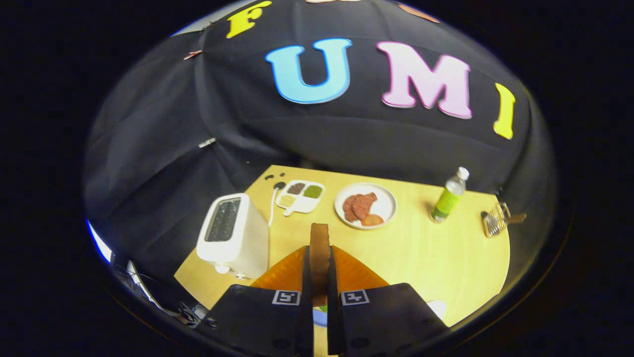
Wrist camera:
Before I do anything, I need to know how wide the small divided seasoning tray is.
A. 16.8 centimetres
B. 34.1 centimetres
C. 48.5 centimetres
D. 23.9 centimetres
A.
Compare the green-labelled bottle with the white plate located at [384, 206]: which one is closer to the camera?
A. the green-labelled bottle
B. the white plate
A.
